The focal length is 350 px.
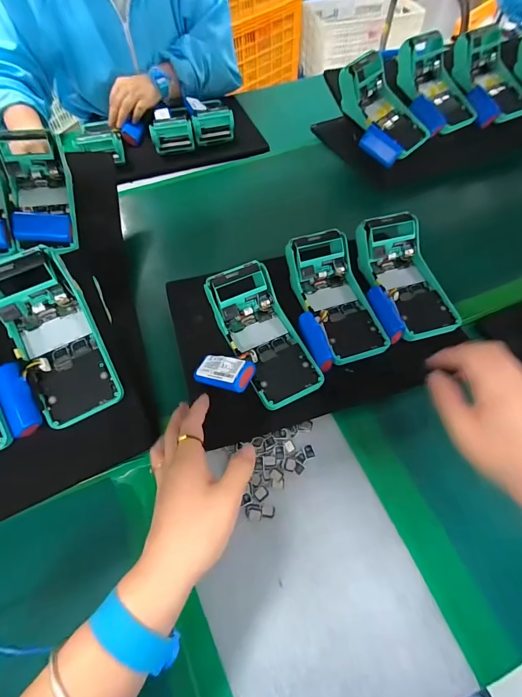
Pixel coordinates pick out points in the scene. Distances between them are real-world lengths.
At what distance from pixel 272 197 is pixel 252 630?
2.749ft

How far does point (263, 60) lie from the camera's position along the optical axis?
1844 mm

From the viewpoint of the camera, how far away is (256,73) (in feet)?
6.16

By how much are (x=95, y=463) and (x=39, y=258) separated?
0.877ft

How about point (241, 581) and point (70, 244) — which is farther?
point (70, 244)

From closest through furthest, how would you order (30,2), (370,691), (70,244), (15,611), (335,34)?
(370,691) < (15,611) < (70,244) < (30,2) < (335,34)

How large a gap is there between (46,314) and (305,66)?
260.3cm

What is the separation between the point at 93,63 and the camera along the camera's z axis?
2.359 feet

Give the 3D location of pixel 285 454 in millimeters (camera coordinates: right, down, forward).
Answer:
(26, 114, 376)

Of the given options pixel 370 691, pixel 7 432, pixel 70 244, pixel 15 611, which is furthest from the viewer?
pixel 70 244

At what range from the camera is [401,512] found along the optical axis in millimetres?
349

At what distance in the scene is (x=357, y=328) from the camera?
42.6 centimetres

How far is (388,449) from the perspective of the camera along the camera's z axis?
1.252 feet

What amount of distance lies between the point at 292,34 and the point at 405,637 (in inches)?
96.82

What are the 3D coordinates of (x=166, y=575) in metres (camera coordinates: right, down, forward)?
(-0.064, 0.153, 0.237)

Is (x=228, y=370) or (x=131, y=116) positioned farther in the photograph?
(x=131, y=116)

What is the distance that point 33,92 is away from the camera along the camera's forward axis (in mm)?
689

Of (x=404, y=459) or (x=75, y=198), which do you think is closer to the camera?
(x=404, y=459)

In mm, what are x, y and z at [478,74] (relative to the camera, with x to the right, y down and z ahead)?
(401, -506, 646)

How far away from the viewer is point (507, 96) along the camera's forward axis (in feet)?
2.12

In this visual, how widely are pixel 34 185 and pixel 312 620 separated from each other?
62.7 centimetres

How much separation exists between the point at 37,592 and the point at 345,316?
1.588 feet

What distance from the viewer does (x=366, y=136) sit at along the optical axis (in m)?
0.58
